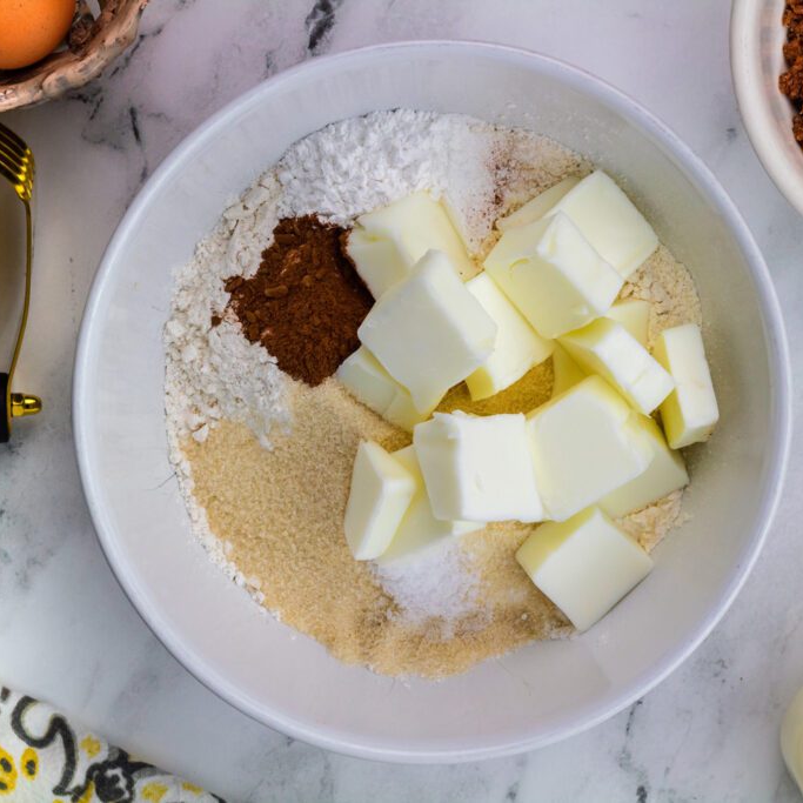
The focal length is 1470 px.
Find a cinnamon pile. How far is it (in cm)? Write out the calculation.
Location: (302, 300)
Edge pixels: (298, 218), (307, 383)
Size in pixels = sqrt((307 - 298)**2 + (383 - 218)**2) = 165 px
Physical size ~ 5.4 cm
Depth = focal length * physical size / size in pixels = 1470 * 5.4 / 165 = 48.1 cm
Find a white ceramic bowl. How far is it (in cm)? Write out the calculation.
Location: (295, 658)
Edge pixels: (136, 606), (738, 215)
Size in pixels = sqrt((738 - 136)**2 + (606 - 215)**2) = 718 px
Physical size ~ 23.7 cm
Depth = focal length * physical size / size in pixels = 1470 * 23.7 / 718 = 48.5 cm
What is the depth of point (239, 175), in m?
0.501
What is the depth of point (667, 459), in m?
0.486
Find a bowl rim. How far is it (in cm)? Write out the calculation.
Location: (476, 744)
Edge pixels: (104, 551), (771, 287)
Size in pixels = sqrt((771 - 104)**2 + (551 - 287)**2) = 717 px
Physical size ~ 23.1 cm
Depth = focal length * physical size / size in pixels = 1470 * 23.1 / 717 = 47.4 cm
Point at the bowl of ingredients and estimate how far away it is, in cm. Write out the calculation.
Location: (430, 403)
Edge pixels: (373, 755), (493, 47)
Size in pixels = sqrt((493 - 373)**2 + (755 - 47)**2) = 718 px
Physical size ~ 23.8 cm
Depth = focal length * physical size / size in pixels = 1470 * 23.8 / 718 = 48.7 cm
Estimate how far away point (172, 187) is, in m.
0.482
